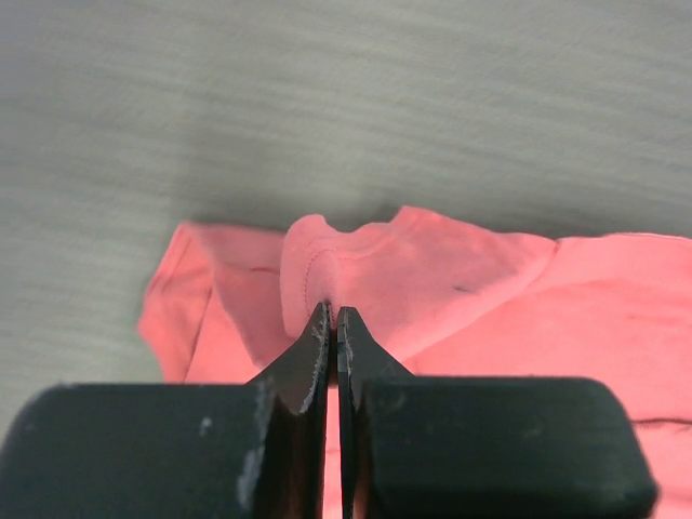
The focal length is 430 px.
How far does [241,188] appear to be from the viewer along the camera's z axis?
0.309 metres

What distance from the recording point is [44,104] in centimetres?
29.1

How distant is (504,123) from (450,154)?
0.169 ft

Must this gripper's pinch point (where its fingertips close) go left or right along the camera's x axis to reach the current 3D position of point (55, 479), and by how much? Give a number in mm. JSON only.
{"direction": "left", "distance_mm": 17}

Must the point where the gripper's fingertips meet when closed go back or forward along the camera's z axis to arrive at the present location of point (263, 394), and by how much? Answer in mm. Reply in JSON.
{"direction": "back", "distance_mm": 115}

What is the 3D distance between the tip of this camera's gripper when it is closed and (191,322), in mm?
187

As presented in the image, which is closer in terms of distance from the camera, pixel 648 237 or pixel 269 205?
pixel 269 205

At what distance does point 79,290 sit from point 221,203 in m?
0.116

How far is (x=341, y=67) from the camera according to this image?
1.039 ft

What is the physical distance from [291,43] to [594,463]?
1.104ft

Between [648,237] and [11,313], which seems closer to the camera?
[11,313]

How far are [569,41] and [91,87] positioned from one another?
367 mm

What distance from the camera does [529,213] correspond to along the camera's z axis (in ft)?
1.115

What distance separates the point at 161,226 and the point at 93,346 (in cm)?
9.8

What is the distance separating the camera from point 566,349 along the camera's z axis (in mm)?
343

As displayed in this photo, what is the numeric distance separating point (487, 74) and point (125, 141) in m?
0.276

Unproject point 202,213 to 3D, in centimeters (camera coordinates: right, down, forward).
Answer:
(-10.4, -3.5, 30.6)

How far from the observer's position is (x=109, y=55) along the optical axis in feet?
0.969

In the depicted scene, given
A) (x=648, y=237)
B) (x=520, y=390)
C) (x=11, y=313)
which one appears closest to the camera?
(x=520, y=390)

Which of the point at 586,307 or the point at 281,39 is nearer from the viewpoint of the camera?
the point at 281,39

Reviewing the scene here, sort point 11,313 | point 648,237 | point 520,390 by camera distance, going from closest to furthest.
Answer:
point 520,390 < point 11,313 < point 648,237

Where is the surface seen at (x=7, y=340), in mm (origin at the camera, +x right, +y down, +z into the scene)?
(-236, 54, 291)

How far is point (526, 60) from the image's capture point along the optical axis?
33.6 centimetres

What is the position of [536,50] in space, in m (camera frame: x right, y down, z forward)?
(0.152, -0.170, 0.337)

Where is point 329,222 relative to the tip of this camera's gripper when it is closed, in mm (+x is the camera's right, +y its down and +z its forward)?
(-10, -48, 169)

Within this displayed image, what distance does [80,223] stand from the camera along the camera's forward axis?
0.970 ft

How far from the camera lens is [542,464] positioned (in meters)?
0.030
